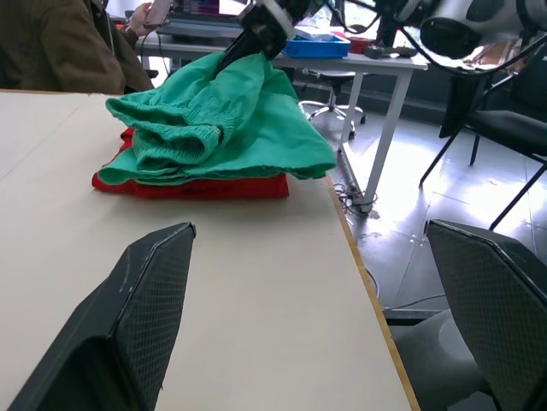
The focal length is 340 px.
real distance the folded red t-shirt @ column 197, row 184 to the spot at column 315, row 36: 83 cm
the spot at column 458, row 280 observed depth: 8 cm
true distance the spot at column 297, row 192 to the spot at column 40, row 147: 35 cm
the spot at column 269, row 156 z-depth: 34 cm
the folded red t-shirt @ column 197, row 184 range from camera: 36 cm
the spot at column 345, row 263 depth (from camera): 32 cm
